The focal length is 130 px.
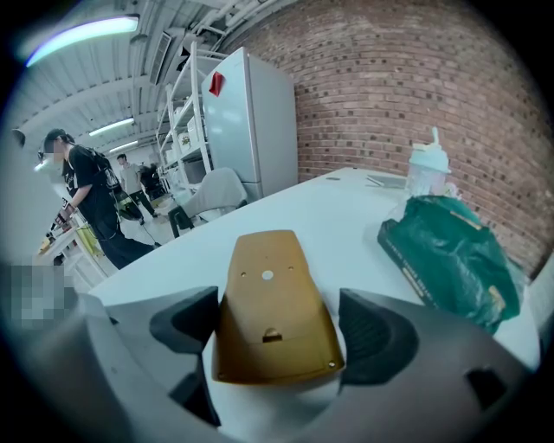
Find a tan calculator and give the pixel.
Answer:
(272, 303)

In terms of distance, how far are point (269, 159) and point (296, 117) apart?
1.946 feet

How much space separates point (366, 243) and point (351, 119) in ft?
3.55

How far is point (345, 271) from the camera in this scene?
0.409 feet

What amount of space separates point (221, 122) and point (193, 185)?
108.7 centimetres

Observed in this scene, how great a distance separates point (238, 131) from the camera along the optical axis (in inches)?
26.56

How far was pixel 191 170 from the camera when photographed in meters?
1.46

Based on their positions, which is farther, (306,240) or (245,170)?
(245,170)

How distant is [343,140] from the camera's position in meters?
0.86

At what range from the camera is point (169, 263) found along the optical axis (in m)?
0.15

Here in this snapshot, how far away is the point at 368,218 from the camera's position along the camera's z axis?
0.21 meters

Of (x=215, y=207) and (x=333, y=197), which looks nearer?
(x=333, y=197)

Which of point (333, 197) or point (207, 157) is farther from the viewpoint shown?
point (207, 157)

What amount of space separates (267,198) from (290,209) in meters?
0.09

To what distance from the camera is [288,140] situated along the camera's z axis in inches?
36.86

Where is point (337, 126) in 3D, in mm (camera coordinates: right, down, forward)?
(461, -763, 834)

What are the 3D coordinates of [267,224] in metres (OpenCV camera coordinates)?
(-0.017, 0.001, 0.220)

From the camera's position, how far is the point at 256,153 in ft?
2.37
